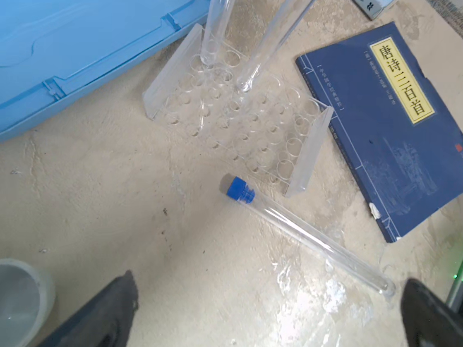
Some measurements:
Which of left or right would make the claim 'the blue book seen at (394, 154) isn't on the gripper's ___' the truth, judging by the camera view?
left

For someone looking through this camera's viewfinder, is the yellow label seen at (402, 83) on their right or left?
right

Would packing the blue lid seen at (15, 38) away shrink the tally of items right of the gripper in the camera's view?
no

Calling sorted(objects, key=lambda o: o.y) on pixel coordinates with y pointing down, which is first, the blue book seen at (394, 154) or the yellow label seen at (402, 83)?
the yellow label

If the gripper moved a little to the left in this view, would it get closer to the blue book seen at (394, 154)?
no

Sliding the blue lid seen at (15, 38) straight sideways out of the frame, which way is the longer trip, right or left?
right

